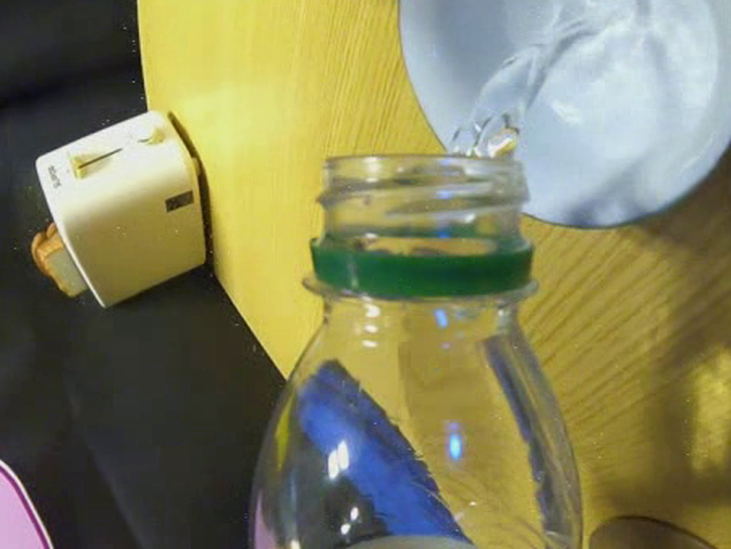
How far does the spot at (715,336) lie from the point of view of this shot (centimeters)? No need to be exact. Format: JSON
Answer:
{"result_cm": 14}
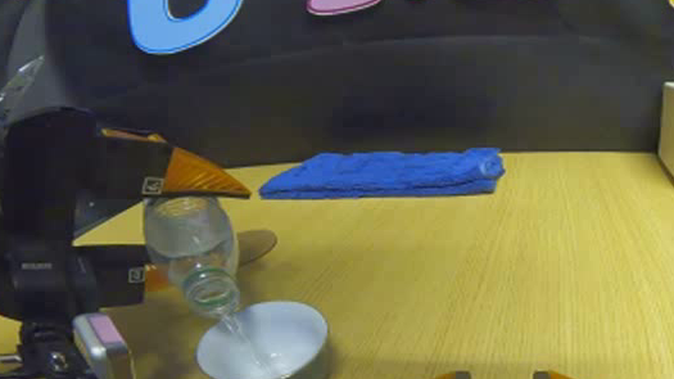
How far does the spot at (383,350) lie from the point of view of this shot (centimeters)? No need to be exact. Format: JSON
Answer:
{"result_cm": 27}
